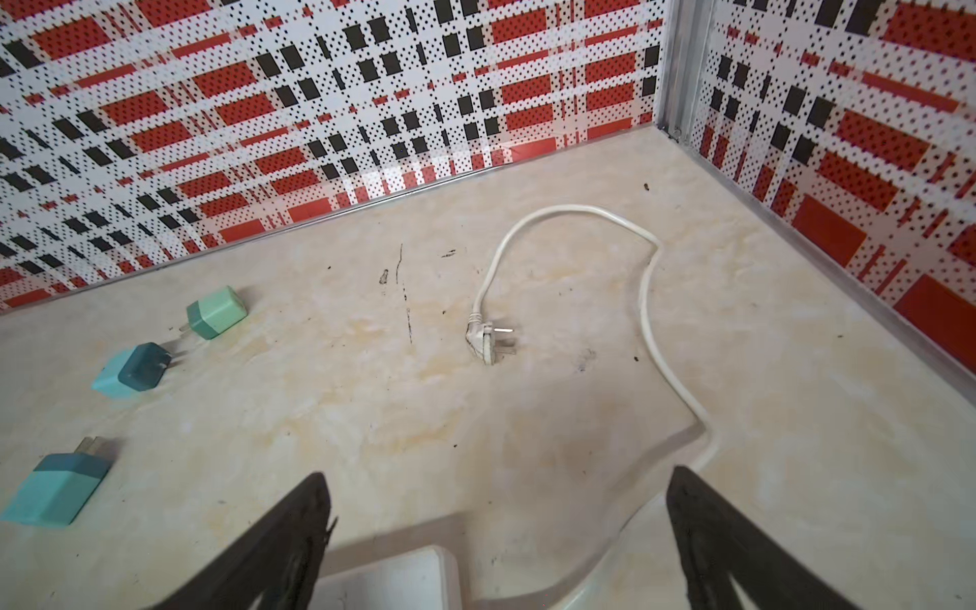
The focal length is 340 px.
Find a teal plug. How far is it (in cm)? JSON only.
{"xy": [218, 310], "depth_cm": 36.0}
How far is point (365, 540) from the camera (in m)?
0.217
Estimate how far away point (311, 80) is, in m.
0.428
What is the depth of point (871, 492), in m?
0.182
